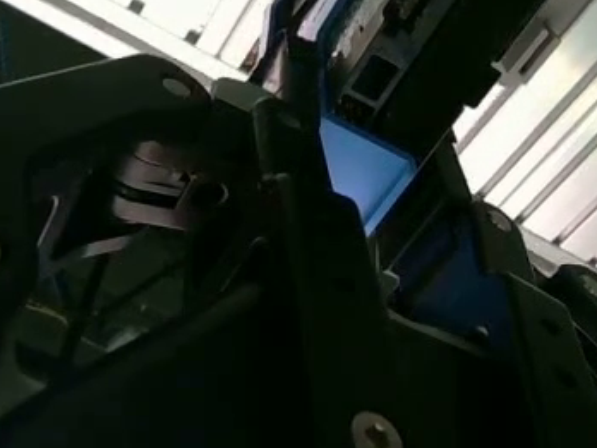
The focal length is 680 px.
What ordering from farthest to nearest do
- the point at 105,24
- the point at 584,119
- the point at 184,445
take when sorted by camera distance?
the point at 584,119 → the point at 105,24 → the point at 184,445

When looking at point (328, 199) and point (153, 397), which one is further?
point (328, 199)

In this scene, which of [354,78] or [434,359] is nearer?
[434,359]

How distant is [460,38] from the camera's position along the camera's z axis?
4.35 inches

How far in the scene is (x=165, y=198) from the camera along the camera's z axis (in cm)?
10.9

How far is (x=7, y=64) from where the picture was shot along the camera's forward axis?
1303 mm

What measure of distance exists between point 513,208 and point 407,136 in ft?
1.366

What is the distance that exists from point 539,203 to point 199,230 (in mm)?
447

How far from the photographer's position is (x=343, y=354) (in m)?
0.072

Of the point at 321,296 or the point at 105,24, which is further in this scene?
the point at 105,24

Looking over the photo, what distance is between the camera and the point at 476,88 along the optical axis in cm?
11.6

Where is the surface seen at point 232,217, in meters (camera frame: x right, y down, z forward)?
(-0.011, -0.001, 0.110)

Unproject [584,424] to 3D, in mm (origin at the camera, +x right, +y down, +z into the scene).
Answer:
(33, 23, 81)

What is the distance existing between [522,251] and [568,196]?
0.420 m

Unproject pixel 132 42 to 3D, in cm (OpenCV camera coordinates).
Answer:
(-10.8, -11.9, 43.7)

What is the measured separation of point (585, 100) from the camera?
45.8cm

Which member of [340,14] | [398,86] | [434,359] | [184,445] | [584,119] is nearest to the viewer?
[184,445]

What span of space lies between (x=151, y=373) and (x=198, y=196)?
4.4 centimetres

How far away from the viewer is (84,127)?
0.293 ft

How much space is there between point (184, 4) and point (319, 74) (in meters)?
0.319

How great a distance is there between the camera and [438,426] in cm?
7.9

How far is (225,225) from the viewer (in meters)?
0.110
